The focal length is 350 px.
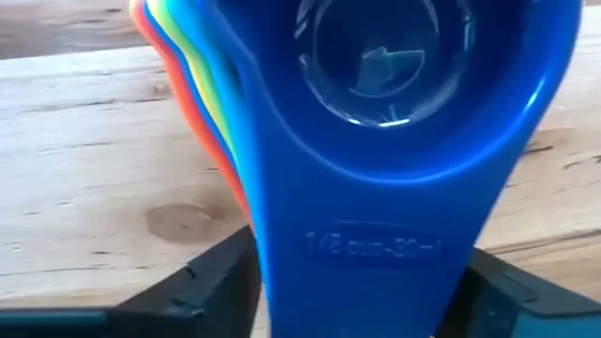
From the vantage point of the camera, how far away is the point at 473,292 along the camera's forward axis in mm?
70

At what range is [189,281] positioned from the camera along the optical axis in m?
0.066

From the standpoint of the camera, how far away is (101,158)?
12.8 cm

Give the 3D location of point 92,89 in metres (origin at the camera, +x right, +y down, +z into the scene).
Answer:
(-0.073, -0.028, 0.122)

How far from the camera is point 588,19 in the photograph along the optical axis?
0.126 meters

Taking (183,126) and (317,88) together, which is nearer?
(317,88)

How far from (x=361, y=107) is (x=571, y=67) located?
0.113 meters

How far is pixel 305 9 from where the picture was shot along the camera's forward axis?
0.066 m

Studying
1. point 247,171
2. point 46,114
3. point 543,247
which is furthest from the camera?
point 543,247

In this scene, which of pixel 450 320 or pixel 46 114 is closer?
pixel 450 320

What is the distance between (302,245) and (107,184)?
98mm

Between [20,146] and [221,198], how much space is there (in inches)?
2.89

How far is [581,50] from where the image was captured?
128 millimetres

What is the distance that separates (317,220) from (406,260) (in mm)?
19

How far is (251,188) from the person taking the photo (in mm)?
61

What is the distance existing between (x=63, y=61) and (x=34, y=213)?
58 mm

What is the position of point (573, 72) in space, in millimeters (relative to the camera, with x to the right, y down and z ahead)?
(104, -37, 130)

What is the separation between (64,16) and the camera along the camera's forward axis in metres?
0.116

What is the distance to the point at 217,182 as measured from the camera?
0.433ft

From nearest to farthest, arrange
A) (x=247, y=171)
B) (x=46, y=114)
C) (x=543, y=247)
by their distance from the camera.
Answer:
(x=247, y=171) → (x=46, y=114) → (x=543, y=247)

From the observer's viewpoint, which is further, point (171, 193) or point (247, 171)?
point (171, 193)

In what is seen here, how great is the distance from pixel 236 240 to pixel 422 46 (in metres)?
0.062

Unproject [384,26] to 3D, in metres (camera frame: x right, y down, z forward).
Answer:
(0.016, -0.028, 0.068)
